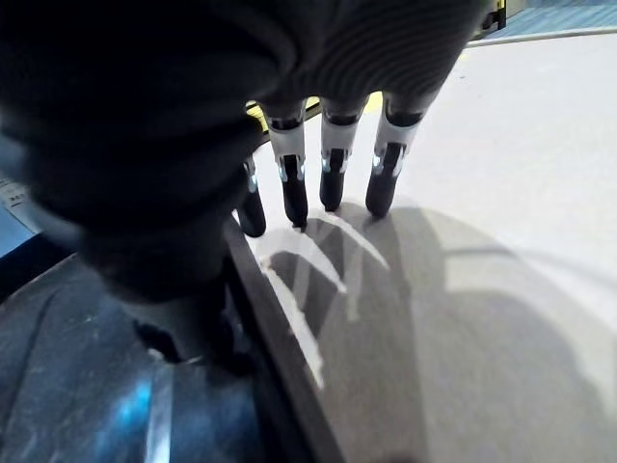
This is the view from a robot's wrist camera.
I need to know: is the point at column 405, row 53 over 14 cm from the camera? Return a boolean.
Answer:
False
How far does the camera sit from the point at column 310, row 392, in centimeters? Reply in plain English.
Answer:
From where the picture was taken, the point at column 310, row 392 is about 10.4 cm away.
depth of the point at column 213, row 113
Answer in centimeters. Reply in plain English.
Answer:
Seen from the camera, the point at column 213, row 113 lies at a depth of 6.0 cm.
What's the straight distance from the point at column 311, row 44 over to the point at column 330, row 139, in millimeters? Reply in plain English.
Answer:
The straight-line distance between the point at column 311, row 44 and the point at column 330, row 139 is 74 mm.
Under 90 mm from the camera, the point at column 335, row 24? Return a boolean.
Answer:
True
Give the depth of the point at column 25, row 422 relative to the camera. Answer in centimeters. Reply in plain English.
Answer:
The point at column 25, row 422 sits 13.3 cm from the camera.
